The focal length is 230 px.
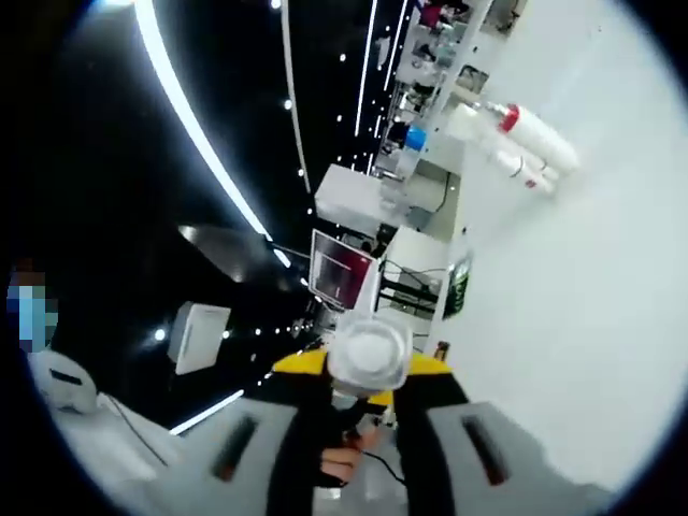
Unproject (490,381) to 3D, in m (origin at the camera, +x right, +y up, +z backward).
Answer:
(0.191, -0.188, -0.247)

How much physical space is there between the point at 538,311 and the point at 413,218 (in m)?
4.597

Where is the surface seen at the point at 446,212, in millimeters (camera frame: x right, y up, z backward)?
(1420, 642, -3449)

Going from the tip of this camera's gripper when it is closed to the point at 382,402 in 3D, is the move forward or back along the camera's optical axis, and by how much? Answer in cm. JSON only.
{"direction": "forward", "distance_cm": 2.8}

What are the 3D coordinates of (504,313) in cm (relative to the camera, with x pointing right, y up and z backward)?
(22.6, -9.6, -28.9)

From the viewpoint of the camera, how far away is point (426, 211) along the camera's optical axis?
14.347ft

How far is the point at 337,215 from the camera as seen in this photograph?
5.205 metres

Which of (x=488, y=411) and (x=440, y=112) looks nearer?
(x=488, y=411)

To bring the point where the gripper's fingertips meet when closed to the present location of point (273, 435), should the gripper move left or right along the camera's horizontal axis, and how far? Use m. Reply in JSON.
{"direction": "left", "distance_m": 0.035}

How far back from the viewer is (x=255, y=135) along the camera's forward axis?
2518 mm

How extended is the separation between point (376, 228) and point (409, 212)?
0.841 metres

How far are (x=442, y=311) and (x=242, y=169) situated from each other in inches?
119.38

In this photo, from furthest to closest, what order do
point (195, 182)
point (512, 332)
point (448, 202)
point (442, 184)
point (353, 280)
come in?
1. point (442, 184)
2. point (448, 202)
3. point (195, 182)
4. point (353, 280)
5. point (512, 332)

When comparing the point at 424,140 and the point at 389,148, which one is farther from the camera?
the point at 389,148

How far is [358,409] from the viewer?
16.6cm

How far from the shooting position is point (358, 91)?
14.587ft

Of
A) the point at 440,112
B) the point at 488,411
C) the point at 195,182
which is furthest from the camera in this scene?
the point at 440,112

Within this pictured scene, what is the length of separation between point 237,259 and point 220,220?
2.275 meters

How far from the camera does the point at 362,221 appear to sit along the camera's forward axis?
504.1 cm

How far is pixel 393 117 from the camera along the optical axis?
16.496 ft

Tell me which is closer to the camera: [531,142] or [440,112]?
[531,142]

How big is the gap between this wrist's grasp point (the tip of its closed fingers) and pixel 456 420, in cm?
8.1

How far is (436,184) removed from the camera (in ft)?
12.351

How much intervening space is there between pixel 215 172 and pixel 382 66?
5.249m

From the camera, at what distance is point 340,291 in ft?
2.953

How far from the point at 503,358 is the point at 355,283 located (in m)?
0.620

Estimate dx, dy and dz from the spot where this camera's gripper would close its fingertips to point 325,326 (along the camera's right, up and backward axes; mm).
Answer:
(-879, -1841, -5359)
